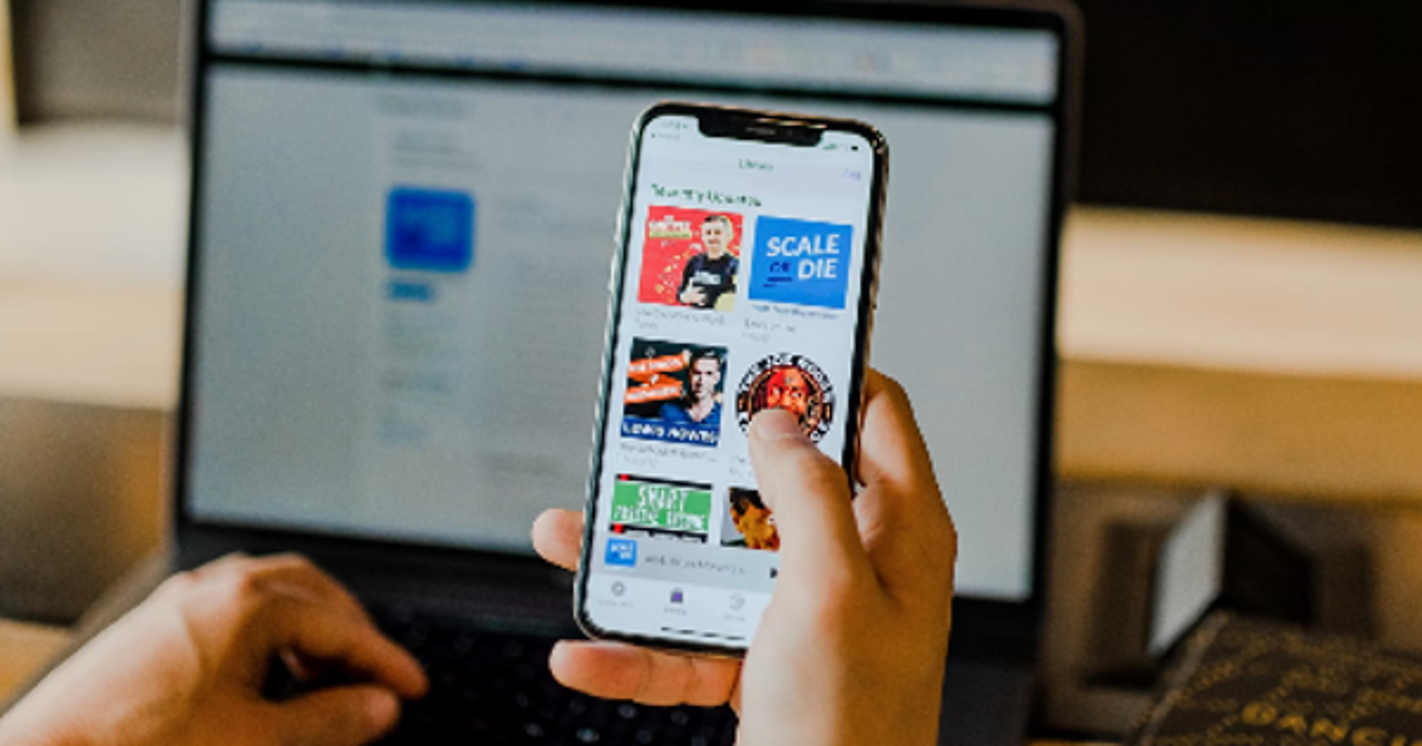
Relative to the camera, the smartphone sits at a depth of 46.6 centimeters.
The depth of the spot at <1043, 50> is 57.8 centimeters.
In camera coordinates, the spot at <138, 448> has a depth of 67.2 centimeters.
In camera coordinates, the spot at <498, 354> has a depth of 60.4 centimeters.
